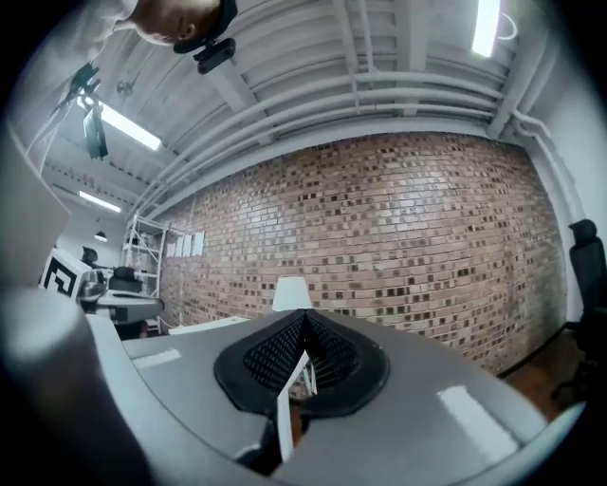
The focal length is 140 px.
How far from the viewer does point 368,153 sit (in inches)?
43.73

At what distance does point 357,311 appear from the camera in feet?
2.81

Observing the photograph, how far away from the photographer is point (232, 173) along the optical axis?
163.3 cm

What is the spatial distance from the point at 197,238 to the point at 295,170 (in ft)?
4.79

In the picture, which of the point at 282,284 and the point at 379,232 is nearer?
the point at 282,284

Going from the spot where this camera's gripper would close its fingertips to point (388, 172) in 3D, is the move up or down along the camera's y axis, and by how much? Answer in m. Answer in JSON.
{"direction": "up", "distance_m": 0.593}

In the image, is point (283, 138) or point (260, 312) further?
point (283, 138)

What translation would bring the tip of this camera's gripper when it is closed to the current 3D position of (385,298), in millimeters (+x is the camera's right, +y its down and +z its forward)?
(520, 335, 713)

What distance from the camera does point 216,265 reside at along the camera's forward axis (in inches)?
52.95

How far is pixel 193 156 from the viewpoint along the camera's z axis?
1.75 meters

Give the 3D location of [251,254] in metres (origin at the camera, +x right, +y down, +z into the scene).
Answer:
(-0.486, 0.145, 1.227)

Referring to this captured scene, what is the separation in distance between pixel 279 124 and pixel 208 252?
5.324 ft

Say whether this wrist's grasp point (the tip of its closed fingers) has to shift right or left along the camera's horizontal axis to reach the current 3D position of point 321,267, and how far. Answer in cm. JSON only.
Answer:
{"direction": "right", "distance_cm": 11.3}

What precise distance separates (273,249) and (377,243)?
79.6 cm

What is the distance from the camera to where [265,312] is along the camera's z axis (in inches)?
41.51

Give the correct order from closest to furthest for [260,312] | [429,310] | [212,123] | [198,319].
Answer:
1. [429,310]
2. [260,312]
3. [198,319]
4. [212,123]

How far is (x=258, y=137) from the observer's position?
1308 mm

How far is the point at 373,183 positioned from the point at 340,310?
98.0 cm

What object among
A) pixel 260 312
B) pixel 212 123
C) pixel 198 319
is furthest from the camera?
pixel 212 123

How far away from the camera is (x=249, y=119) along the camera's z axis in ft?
4.45

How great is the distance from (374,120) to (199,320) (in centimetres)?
292.7

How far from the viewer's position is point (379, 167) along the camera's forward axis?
1.04 meters

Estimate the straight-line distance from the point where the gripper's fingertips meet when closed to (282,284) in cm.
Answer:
67.9

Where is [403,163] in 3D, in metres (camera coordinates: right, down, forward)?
(0.817, -0.629, 0.986)

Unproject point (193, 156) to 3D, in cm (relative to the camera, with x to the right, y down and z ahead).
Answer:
(-178.7, -131.5, 174.5)

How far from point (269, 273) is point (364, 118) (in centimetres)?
186.8
